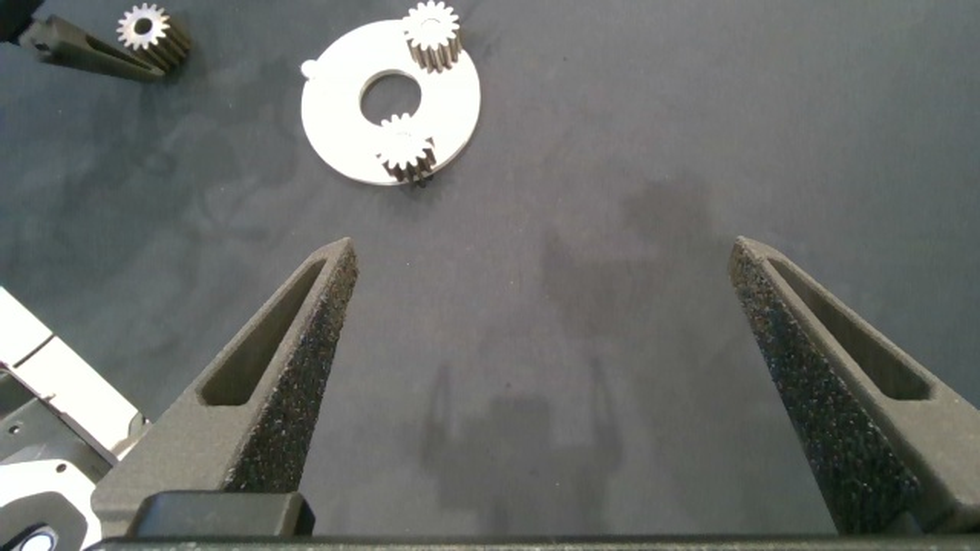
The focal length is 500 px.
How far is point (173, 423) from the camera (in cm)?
7.3
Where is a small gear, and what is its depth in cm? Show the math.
Position in the image: (434, 39)
Edge pixels: (406, 39), (460, 33)
Apparent span = √((460 − 406)² + (39 − 33)²) = 54 px
True span ≈ 3.8 cm
Distance from the camera = focal length × true span / apparent span = 500 × 3.8 / 54 = 35.2 cm
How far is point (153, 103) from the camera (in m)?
0.398
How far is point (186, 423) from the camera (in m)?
0.073
